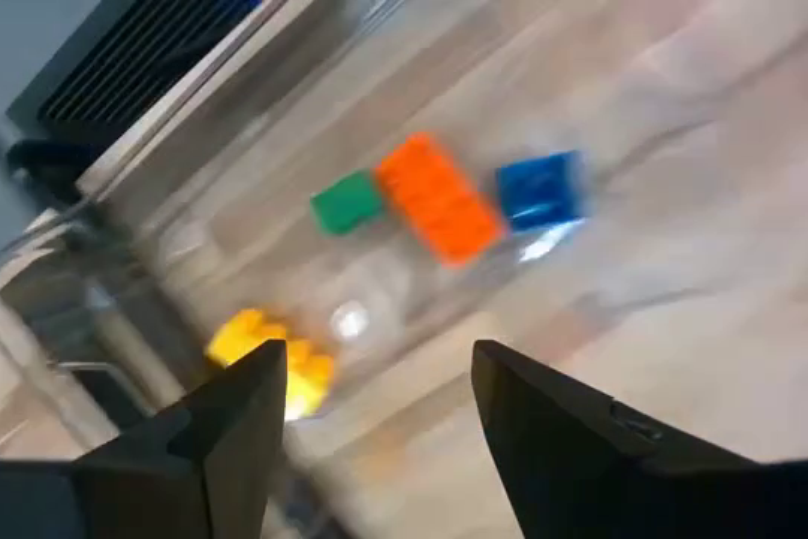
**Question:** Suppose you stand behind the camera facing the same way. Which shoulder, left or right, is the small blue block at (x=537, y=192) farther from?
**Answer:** left

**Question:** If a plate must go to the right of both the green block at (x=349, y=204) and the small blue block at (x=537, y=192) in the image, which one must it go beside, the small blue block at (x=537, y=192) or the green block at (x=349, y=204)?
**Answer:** the small blue block

